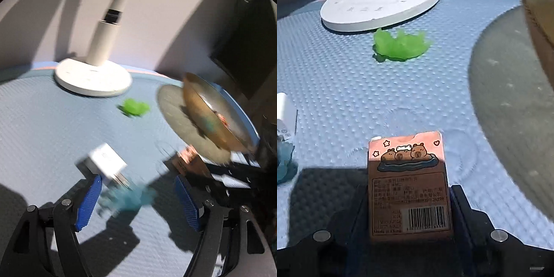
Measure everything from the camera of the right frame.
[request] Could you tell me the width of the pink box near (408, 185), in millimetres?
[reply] Approximately 38 millimetres.
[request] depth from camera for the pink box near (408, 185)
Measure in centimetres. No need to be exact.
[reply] Approximately 11 centimetres.
